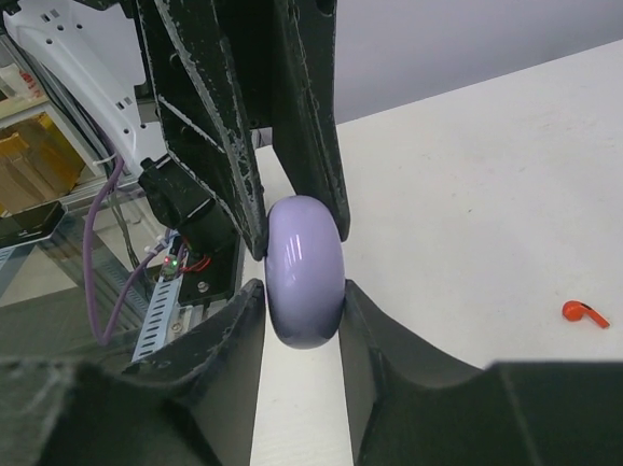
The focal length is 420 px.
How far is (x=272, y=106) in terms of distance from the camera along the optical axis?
171mm

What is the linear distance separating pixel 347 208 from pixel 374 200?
1.297 feet

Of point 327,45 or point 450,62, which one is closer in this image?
point 327,45

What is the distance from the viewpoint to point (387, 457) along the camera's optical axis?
0.065m

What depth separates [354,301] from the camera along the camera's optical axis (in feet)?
0.385

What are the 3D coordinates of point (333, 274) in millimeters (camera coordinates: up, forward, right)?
(-12, 118, 6)

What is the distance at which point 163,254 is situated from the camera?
1.929 ft

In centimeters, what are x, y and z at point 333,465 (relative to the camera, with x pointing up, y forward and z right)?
(-17.6, 31.4, 1.7)

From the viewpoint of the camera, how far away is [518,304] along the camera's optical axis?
14.46 inches

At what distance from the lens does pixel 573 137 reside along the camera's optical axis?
0.507 meters

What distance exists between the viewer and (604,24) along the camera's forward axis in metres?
0.697

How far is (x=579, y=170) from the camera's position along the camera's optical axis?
0.464m

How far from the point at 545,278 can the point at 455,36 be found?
49.0 centimetres

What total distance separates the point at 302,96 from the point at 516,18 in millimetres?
712

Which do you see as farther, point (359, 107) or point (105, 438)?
point (359, 107)

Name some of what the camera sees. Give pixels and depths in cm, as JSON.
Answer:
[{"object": "red earbud", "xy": [583, 310], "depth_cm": 33.5}]

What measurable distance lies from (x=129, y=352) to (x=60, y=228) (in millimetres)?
386

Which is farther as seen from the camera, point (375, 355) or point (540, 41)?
point (540, 41)
